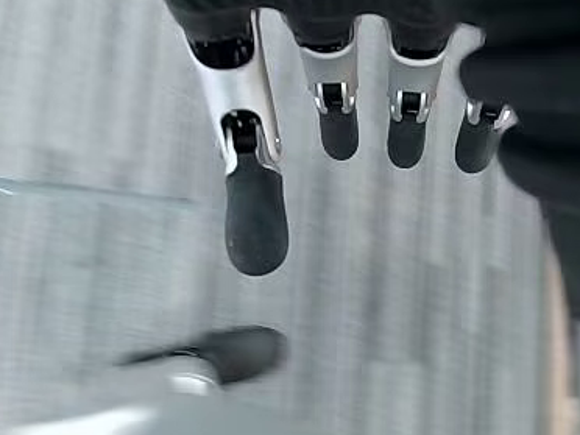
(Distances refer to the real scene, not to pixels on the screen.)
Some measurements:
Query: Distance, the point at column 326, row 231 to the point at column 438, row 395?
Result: 10.8 inches
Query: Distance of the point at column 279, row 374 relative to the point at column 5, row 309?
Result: 11.8 inches
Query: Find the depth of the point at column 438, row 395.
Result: 24.9 inches
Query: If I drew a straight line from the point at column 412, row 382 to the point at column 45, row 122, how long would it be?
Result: 21.1 inches
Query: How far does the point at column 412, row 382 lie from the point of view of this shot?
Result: 24.7 inches
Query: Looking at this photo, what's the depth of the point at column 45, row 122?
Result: 24.3 inches
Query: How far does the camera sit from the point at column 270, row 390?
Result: 23.4 inches
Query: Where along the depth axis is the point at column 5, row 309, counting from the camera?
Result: 22.6 inches
